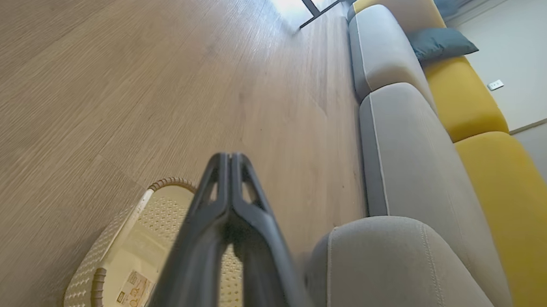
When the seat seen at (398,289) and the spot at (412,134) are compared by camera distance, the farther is the spot at (412,134).
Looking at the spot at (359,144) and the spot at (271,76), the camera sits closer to the spot at (271,76).
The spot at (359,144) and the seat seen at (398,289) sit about 107.6 cm from each other.
